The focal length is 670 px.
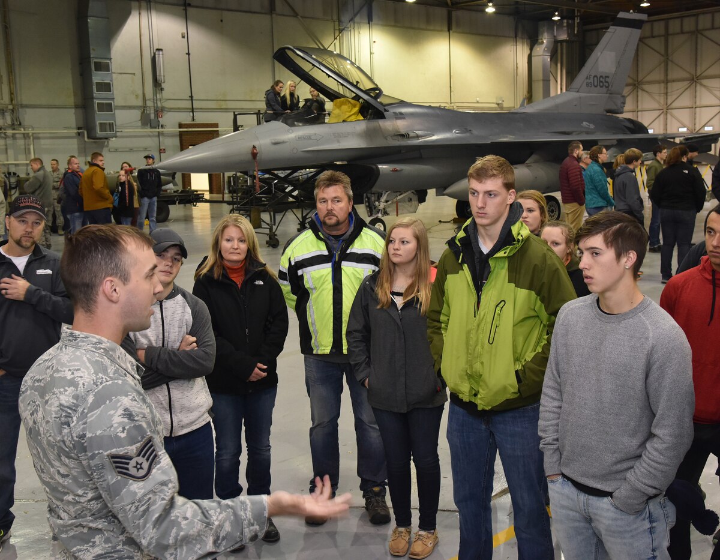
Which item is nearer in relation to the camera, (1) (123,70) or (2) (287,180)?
(2) (287,180)

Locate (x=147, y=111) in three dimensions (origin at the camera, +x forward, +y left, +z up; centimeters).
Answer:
(2247, 710, 564)

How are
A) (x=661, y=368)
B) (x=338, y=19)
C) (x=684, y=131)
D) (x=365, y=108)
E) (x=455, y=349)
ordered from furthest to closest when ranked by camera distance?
(x=684, y=131) → (x=338, y=19) → (x=365, y=108) → (x=455, y=349) → (x=661, y=368)

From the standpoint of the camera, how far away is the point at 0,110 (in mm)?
19750

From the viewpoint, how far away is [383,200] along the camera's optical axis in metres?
12.8

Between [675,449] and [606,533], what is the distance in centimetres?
38

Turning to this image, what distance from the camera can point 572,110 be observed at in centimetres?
1670

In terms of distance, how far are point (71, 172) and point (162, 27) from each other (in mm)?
11325

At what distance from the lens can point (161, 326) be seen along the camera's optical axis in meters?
3.25

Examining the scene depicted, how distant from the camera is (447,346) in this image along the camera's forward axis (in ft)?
9.77

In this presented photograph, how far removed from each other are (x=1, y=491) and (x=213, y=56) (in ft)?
72.8

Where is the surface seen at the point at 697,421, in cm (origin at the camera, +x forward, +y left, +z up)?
(282, -142, -59)

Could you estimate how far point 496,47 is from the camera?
31062 millimetres

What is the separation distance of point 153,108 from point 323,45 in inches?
279

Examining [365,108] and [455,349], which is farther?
[365,108]

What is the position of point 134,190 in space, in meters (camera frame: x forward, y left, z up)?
(13.27, 4.47, 1.77)

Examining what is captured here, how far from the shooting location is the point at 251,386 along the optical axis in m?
3.62

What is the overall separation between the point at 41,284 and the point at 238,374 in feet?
4.09

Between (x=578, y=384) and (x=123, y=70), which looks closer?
(x=578, y=384)

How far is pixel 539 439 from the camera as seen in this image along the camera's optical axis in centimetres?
289

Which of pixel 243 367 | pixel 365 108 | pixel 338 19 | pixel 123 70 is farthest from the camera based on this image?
pixel 338 19

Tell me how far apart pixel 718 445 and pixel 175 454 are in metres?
2.38

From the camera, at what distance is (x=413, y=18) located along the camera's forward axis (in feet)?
92.1
